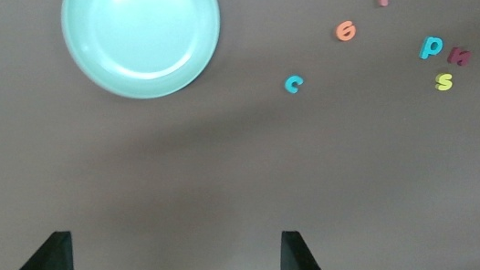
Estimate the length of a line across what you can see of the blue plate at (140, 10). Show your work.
True size ≈ 19.9 cm
Opposite edges: (62, 19), (219, 19)
Apparent size = 219 - 62 = 157 px
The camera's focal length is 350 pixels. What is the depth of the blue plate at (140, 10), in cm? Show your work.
Distance from the camera = focal length * true size / apparent size = 350 * 19.9 / 157 = 44.4 cm
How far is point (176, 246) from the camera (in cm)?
57.1
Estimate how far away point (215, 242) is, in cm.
57.2
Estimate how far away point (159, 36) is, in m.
0.473
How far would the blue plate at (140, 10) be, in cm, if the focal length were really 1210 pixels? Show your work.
Distance from the camera = focal length * true size / apparent size = 1210 * 19.9 / 157 = 153.4 cm
